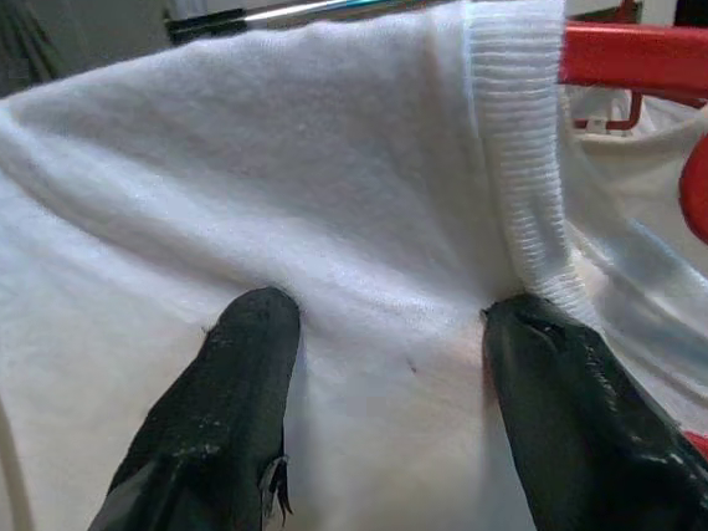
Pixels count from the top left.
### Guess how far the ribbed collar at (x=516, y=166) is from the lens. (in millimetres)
79 millimeters

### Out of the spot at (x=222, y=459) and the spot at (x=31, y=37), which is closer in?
the spot at (x=222, y=459)

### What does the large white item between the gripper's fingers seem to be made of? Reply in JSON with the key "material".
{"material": "soft knit fabric, possibly cotton"}

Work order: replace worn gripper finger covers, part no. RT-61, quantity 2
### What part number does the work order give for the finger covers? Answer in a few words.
RT-61

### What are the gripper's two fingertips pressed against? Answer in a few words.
White cloth

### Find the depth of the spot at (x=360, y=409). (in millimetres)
107 millimeters

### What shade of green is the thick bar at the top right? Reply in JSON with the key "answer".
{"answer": "The bar at the top right isn't green; it's red."}

